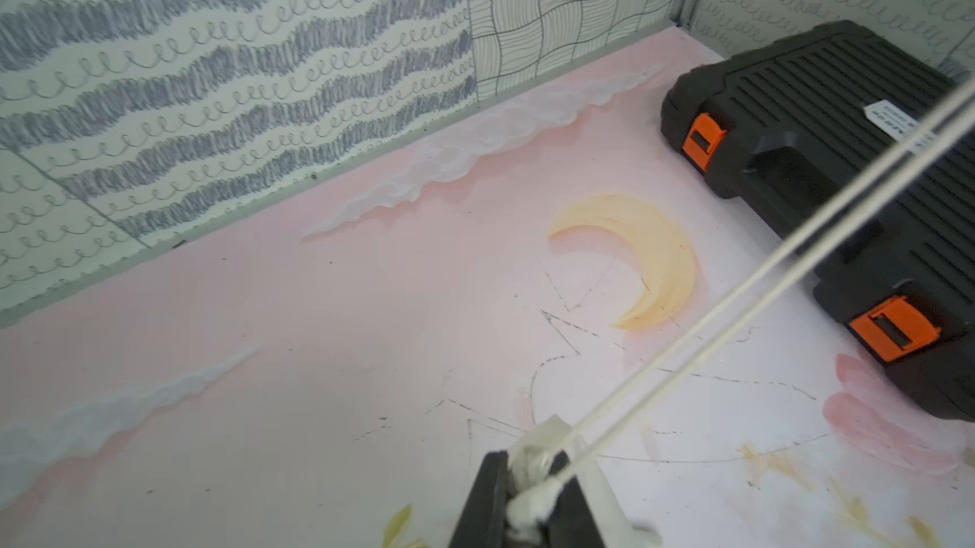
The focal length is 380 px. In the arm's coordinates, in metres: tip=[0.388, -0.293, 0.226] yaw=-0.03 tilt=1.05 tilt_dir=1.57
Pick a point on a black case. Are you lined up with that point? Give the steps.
Black case: pixel (967, 245)
Where the gripper would land if it went straight down: (525, 472)
Gap right in the picture ~ 0.340 m
Gap up in the picture ~ 0.160 m
Picture right, in the arm's axes = (cos(yaw), sin(yaw)) = (cos(-0.03), sin(-0.03)) = (1.000, -0.030)
Picture up, in the arm's axes = (-sin(yaw), cos(yaw)) = (0.030, 1.000)
Move = gap right * picture right + gap up * picture up = 0.340 * (1.000, -0.030) + 0.160 * (0.030, 1.000) = (0.345, 0.150) m
New position = tip + move = (0.388, -0.293) + (0.345, 0.150) = (0.733, -0.143) m
Length of the move = sqrt(0.345**2 + 0.150**2) = 0.376 m
Lined up (within 0.02 m)? 0.376 >= 0.02, so no
